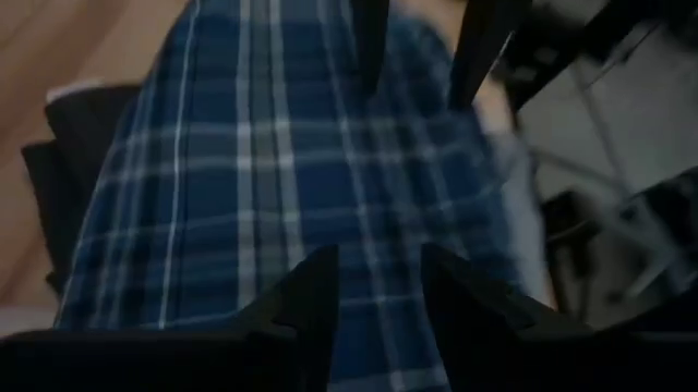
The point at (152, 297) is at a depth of 12 cm.
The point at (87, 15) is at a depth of 30 cm.
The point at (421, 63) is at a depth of 21 cm.
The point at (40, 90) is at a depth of 26 cm.
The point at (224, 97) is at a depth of 17 cm.
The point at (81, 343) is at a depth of 3 cm.
